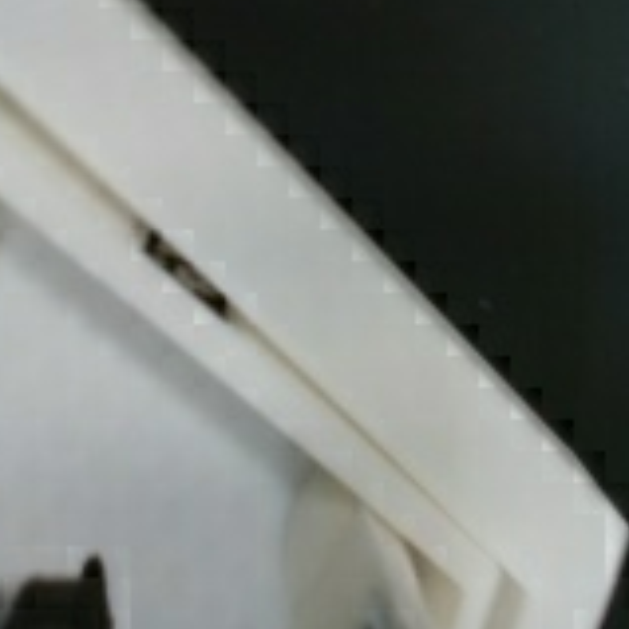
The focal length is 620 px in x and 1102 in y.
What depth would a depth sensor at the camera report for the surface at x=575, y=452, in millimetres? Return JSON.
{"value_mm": 181}
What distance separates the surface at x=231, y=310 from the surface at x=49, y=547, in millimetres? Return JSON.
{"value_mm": 67}
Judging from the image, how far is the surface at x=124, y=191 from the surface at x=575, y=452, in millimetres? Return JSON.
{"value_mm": 131}
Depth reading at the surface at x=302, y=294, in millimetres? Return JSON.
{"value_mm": 135}
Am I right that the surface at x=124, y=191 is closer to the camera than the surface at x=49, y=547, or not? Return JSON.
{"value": true}
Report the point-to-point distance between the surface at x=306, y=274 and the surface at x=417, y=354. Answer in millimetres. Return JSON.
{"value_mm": 28}
